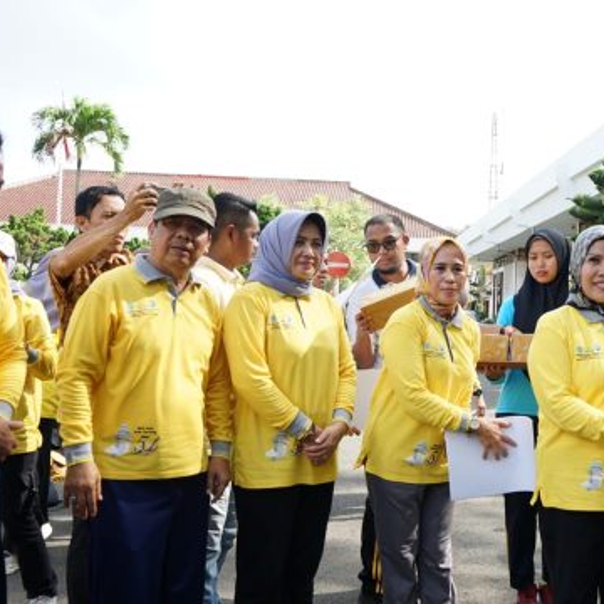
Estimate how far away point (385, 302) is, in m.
3.825
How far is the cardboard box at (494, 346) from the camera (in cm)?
375.6
